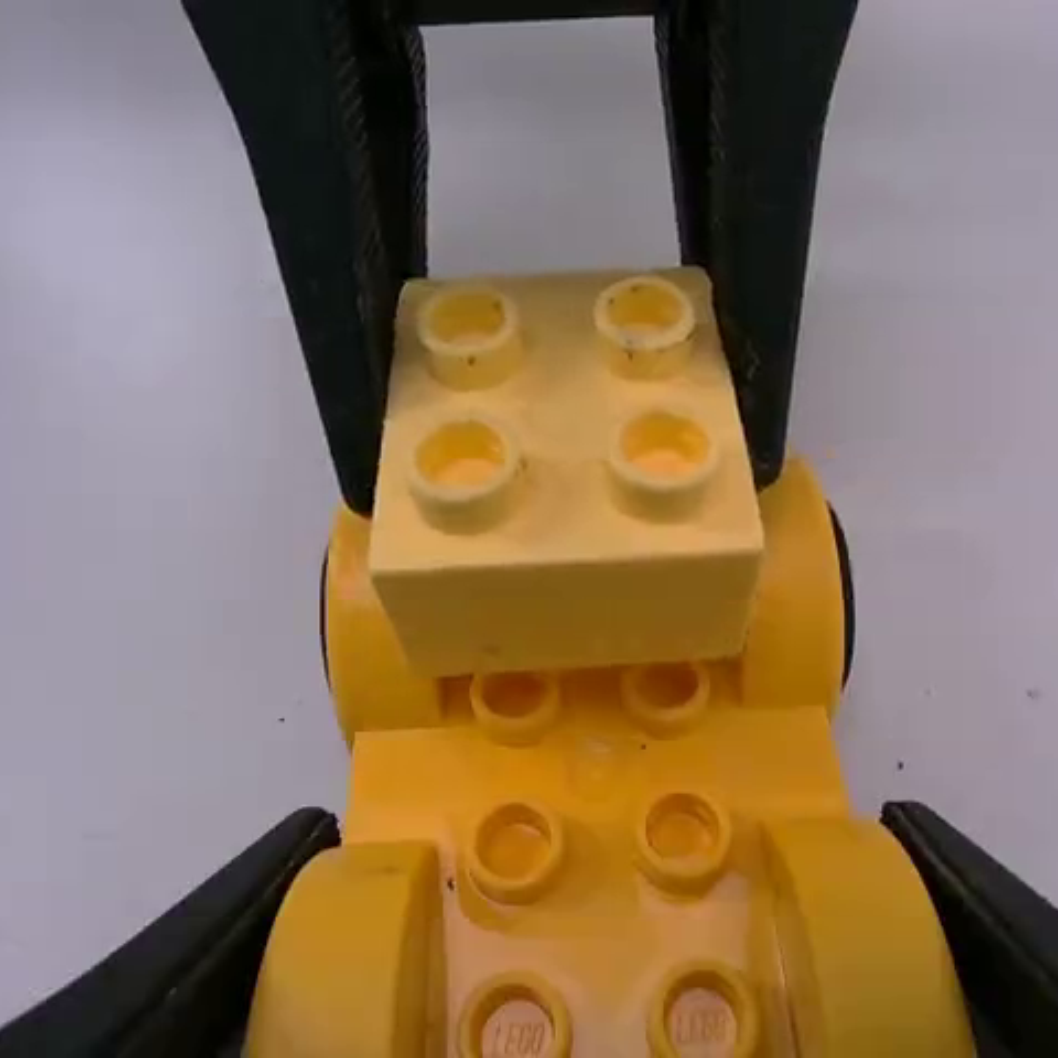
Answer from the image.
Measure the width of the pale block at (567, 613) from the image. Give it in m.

0.032 m

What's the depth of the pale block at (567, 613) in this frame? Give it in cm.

7.5 cm

